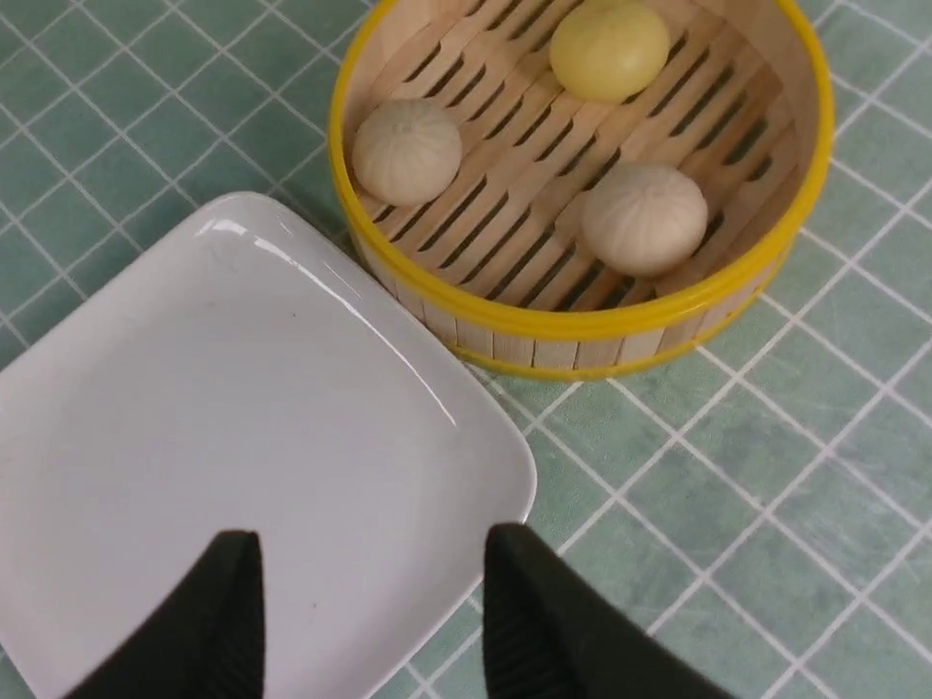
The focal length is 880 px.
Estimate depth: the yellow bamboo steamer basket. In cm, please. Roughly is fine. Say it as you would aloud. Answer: Forty-two centimetres.
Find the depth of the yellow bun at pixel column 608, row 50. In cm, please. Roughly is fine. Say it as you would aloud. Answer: Forty-one centimetres.
